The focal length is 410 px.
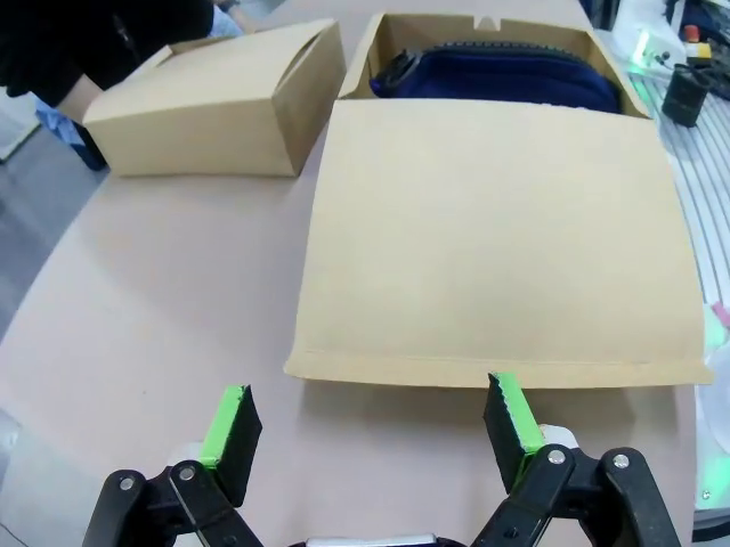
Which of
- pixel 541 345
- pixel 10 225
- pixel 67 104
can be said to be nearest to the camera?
pixel 541 345

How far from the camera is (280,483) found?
0.707ft

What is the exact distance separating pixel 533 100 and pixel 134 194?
39.4cm

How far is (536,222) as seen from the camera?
214 mm

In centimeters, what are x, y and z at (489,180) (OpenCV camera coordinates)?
(7.3, -5.8, 23.0)

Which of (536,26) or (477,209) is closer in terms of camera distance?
(477,209)

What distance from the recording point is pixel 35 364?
27.8 centimetres

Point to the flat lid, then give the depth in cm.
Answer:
(495, 234), 21.5 cm

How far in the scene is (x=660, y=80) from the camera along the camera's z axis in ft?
2.150

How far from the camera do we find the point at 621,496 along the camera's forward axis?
0.231 ft

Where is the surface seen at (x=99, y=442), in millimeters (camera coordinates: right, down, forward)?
(-188, 116, 235)

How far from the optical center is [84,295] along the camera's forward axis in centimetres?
31.2

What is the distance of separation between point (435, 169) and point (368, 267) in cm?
7.4

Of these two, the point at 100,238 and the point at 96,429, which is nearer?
the point at 96,429

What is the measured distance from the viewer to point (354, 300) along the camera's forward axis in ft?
0.703

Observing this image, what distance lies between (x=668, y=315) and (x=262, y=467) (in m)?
0.246

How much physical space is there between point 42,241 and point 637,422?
6.843 feet

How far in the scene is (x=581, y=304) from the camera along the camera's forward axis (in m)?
0.191
